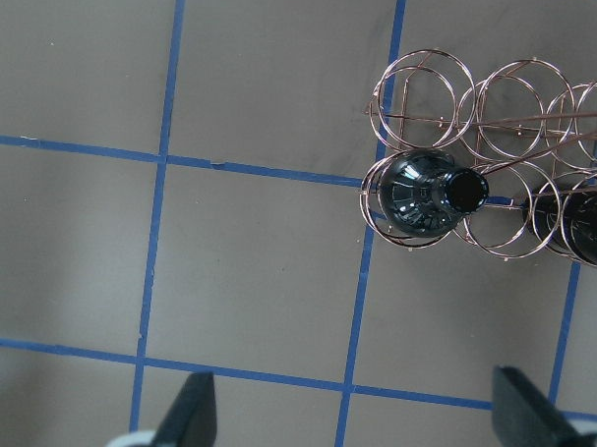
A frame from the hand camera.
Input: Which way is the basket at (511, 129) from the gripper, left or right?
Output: right
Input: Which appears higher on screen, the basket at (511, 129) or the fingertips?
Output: the basket at (511, 129)
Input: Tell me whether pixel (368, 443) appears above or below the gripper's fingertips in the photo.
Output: below
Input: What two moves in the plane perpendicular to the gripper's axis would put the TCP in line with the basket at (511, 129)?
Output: right 20.3 centimeters; up 11.7 centimeters
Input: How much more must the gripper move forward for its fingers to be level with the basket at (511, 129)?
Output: approximately 35.5 centimeters
